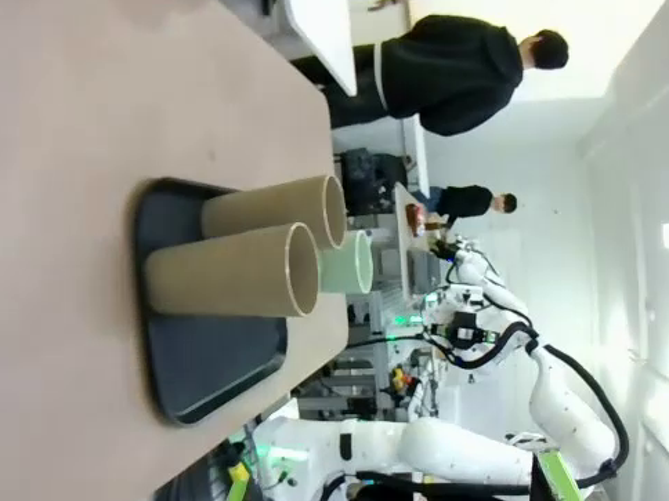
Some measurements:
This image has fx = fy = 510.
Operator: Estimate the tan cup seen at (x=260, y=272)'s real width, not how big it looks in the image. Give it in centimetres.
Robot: 7.1 centimetres
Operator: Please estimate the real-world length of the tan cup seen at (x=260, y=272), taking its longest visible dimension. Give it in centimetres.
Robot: 16.7 centimetres
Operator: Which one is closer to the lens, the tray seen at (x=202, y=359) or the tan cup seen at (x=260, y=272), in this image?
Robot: the tan cup
